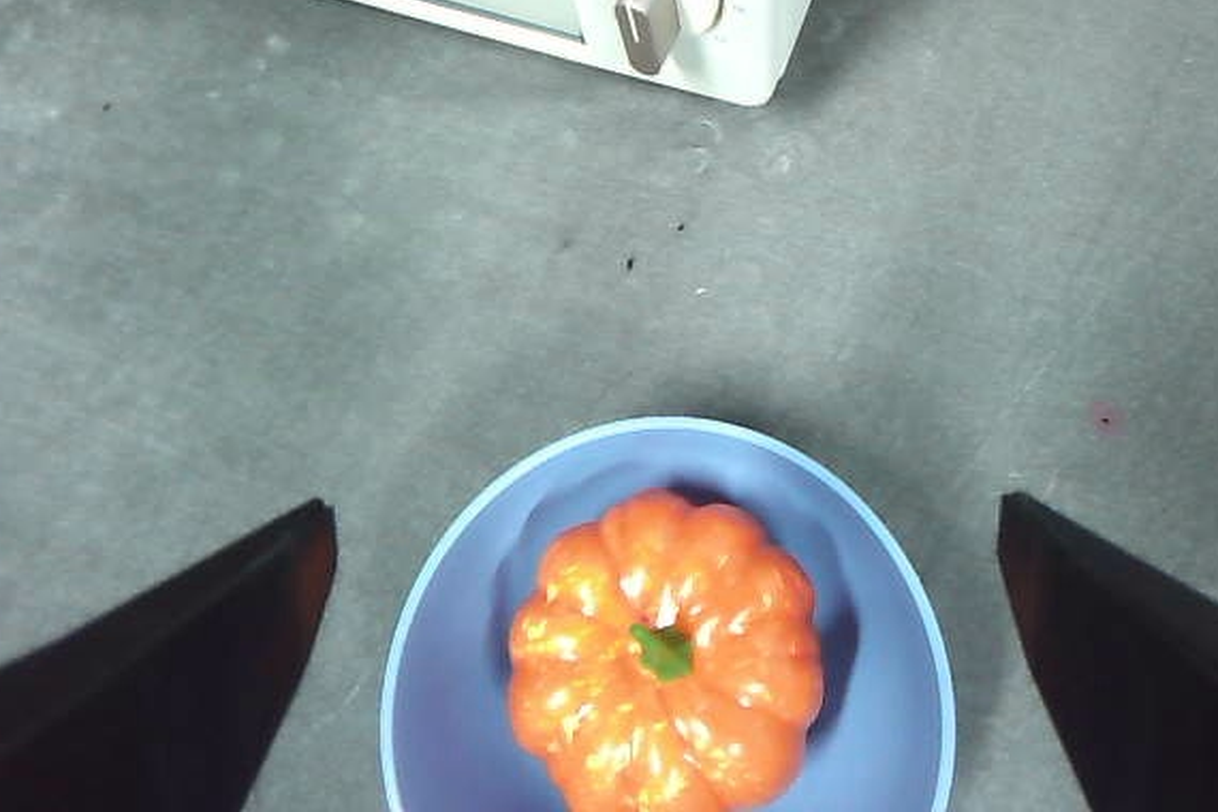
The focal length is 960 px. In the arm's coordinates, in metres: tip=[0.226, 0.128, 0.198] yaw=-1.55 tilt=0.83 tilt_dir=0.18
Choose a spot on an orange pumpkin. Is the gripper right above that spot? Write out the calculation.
Orange pumpkin: pixel (665, 652)
Going straight down, the gripper lands at: (745, 632)
Error right in the image ≈ -0.018 m
Error up in the image ≈ -0.006 m
Image right, in the arm's axes = (cos(yaw), sin(yaw)) = (cos(-1.55), sin(-1.55)) = (0.021, -1.000)
Image up, in the arm's axes = (-sin(yaw), cos(yaw)) = (1.000, 0.021)
Move = error right · image right + error up · image up = -0.018 · (0.021, -1.000) + (-0.006) · (1.000, 0.021) = (-0.006, 0.018) m
New position = tip + move = (0.226, 0.128) + (-0.006, 0.018) = (0.220, 0.146) m
Length of the move = √((-0.006)² + 0.018²) = 0.019 m
Lined up (within 0.02 m)? 0.019 < 0.02, so yes
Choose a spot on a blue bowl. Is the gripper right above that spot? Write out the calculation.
Blue bowl: pixel (469, 580)
Going straight down, the gripper lands at: (745, 632)
Error right in the image ≈ -0.074 m
Error up in the image ≈ 0.015 m
Image right, in the arm's axes = (cos(yaw), sin(yaw)) = (cos(-1.55), sin(-1.55)) = (0.021, -1.000)
Image up, in the arm's axes = (-sin(yaw), cos(yaw)) = (1.000, 0.021)
Move = error right · image right + error up · image up = -0.074 · (0.021, -1.000) + 0.015 · (1.000, 0.021) = (0.013, 0.074) m
New position = tip + move = (0.226, 0.128) + (0.013, 0.074) = (0.239, 0.202) m
Length of the move = √(0.013² + 0.074²) = 0.075 m
Lined up (within 0.02 m)? 0.075 ≥ 0.02, so no
